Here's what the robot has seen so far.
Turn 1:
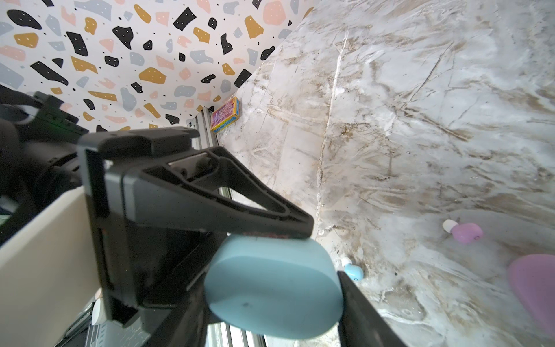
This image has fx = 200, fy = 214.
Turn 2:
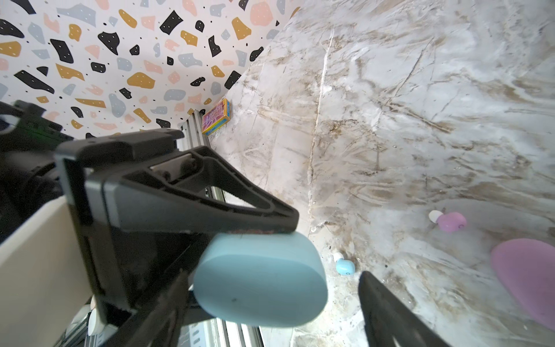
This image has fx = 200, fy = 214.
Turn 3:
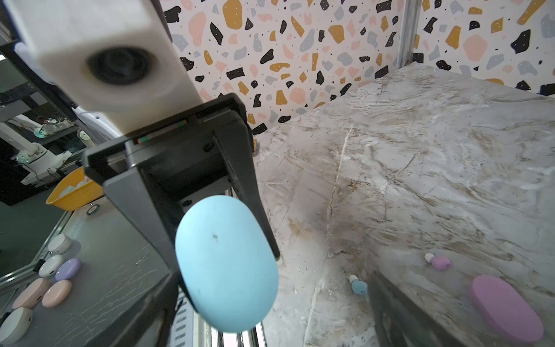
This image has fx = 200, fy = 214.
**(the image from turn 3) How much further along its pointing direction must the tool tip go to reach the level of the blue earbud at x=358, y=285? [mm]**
~114 millimetres

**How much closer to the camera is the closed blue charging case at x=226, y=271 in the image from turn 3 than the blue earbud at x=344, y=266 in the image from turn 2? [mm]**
139 millimetres

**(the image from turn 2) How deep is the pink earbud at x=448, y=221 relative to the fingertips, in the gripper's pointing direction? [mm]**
~83 millimetres

